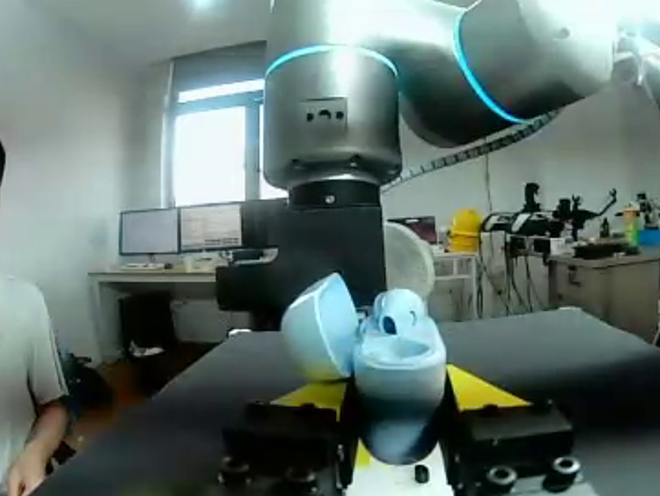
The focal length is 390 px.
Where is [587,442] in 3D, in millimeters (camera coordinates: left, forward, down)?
(-205, 239, 169)

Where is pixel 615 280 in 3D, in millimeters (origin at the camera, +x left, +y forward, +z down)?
(-1120, 1221, 151)

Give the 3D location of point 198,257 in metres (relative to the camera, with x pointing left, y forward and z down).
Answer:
(0.883, 2.470, 0.068)

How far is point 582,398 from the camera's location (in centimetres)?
31.2

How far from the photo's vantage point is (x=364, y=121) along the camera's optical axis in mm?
220

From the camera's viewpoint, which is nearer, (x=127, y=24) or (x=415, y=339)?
(x=415, y=339)

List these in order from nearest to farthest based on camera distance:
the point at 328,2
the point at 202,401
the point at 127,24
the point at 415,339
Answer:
the point at 415,339 < the point at 328,2 < the point at 202,401 < the point at 127,24

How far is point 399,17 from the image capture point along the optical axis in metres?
0.233

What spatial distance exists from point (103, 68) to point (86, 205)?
1.067 meters

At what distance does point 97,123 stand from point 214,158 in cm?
103.3

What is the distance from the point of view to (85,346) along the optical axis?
225.8cm

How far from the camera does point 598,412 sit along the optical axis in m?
0.276

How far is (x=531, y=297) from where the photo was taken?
6.858ft

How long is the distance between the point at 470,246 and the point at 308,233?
2.062 metres

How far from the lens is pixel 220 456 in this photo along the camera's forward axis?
304 millimetres

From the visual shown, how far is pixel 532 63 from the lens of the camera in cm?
20.6

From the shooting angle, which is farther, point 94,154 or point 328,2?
point 94,154

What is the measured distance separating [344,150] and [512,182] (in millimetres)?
2676

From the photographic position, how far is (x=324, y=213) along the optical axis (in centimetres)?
22.8

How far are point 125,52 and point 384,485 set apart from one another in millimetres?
3448

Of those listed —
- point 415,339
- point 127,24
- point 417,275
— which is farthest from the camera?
point 127,24

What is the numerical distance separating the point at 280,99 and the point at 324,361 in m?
0.182

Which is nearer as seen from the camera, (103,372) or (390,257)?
(390,257)
